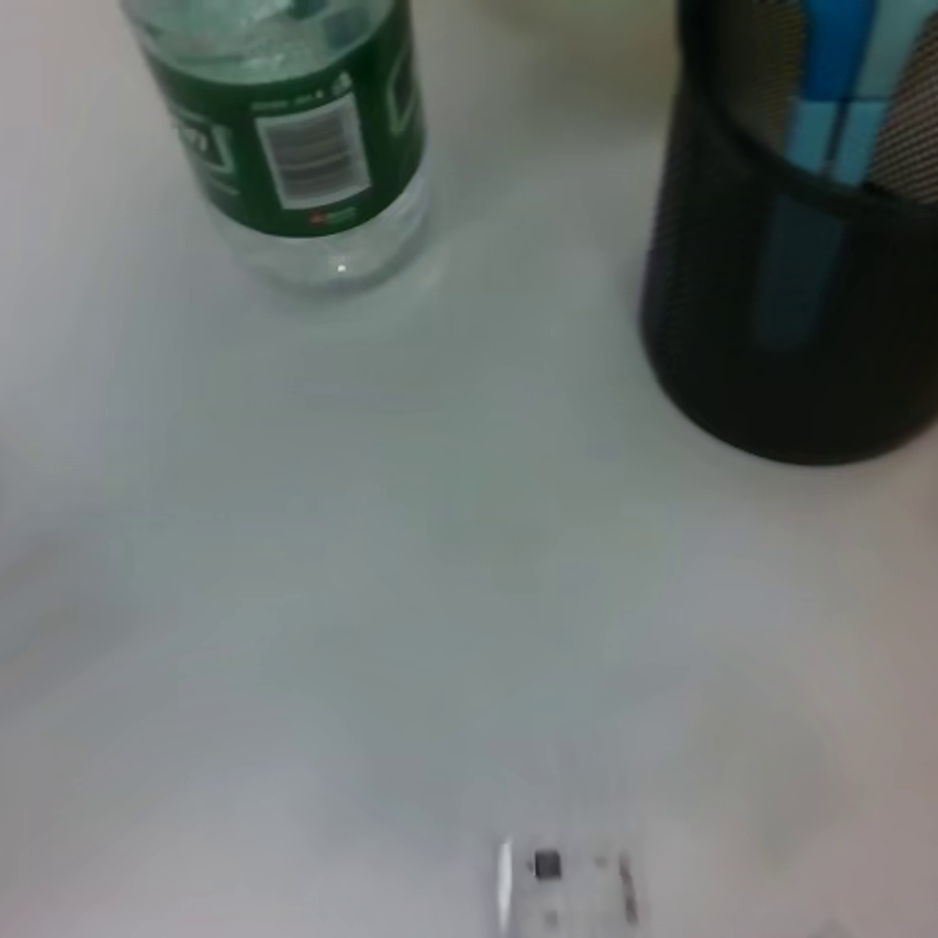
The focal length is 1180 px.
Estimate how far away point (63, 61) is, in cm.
35.1
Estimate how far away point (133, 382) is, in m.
0.306
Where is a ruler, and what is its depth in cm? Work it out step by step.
Location: (571, 886)
Opposite edges: (499, 887), (638, 887)
Apparent size = 638 - 499 = 139 px
Real size ≈ 2.9 cm
Distance from the camera = focal length · real size / apparent size = 1180 · 2.9 / 139 = 24.6 cm
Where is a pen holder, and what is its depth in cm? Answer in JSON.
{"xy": [831, 274], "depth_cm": 21.1}
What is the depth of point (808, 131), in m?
0.249
